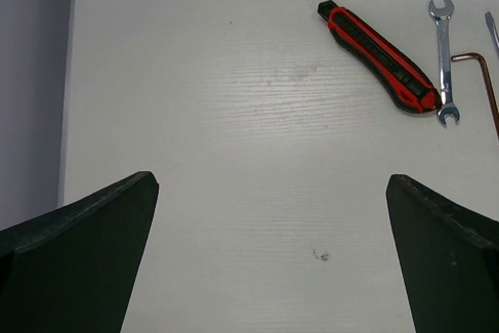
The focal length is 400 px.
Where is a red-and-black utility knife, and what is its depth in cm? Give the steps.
Location: (410, 88)
Edge pixels: (328, 1), (430, 111)
Apparent span = √((430 − 328)² + (111 − 1)²) = 150 px
Physical span ≈ 15.3 cm
Distance = focal length × physical span ÷ apparent span = 400 × 15.3 ÷ 150 = 40.8 cm
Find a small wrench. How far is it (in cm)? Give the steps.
Location: (443, 14)
Edge pixels: (441, 8), (447, 116)
Apparent span = √((447 − 441)² + (116 − 8)²) = 108 px
Physical span ≈ 11.3 cm
Distance = focal length × physical span ÷ apparent span = 400 × 11.3 ÷ 108 = 41.9 cm
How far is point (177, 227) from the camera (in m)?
0.416
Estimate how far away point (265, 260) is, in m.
0.398
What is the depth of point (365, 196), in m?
0.394
